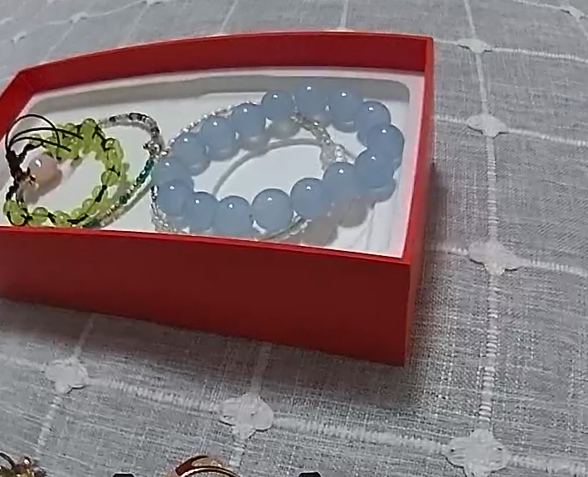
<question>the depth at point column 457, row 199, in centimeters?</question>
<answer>19.4 centimeters.</answer>
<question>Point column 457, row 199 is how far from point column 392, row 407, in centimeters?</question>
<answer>8.8 centimeters.</answer>
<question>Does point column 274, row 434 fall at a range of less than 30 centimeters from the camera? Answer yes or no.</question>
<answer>Yes.</answer>
